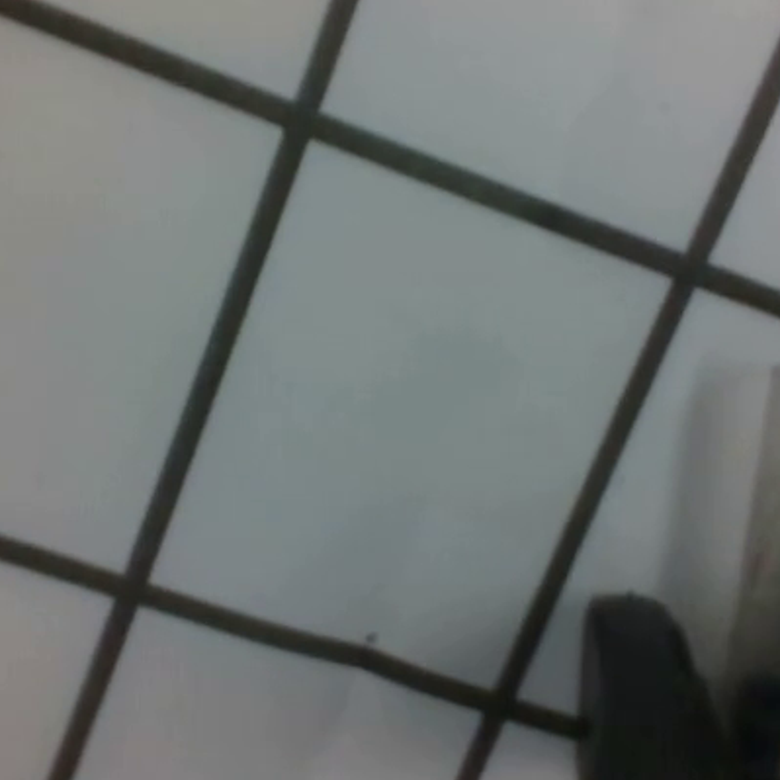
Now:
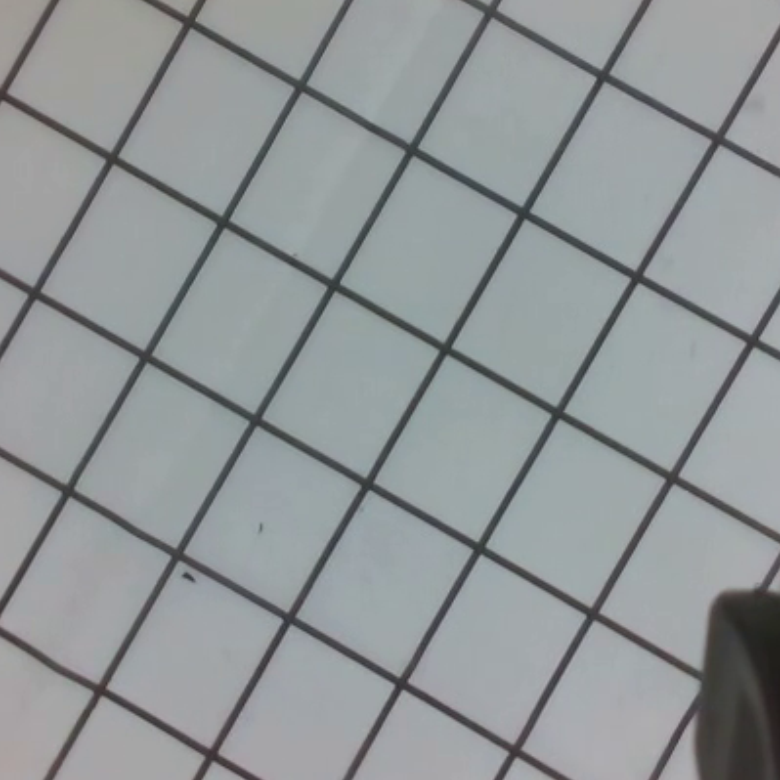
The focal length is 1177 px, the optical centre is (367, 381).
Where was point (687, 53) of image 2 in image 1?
out of view
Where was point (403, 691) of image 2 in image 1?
out of view
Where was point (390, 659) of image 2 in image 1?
out of view
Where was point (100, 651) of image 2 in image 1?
out of view
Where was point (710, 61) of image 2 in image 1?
out of view
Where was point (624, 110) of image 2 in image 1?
out of view
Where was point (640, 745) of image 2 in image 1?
out of view
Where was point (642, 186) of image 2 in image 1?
out of view
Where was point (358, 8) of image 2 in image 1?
out of view
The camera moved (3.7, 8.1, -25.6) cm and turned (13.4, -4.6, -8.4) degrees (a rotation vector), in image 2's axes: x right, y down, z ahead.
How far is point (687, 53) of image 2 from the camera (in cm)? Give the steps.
In image 1: out of view, so can't triangulate
Depth by eye ≈ 35.1 cm
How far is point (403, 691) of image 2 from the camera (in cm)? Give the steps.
In image 1: out of view, so can't triangulate
Depth by eye ≈ 35.7 cm
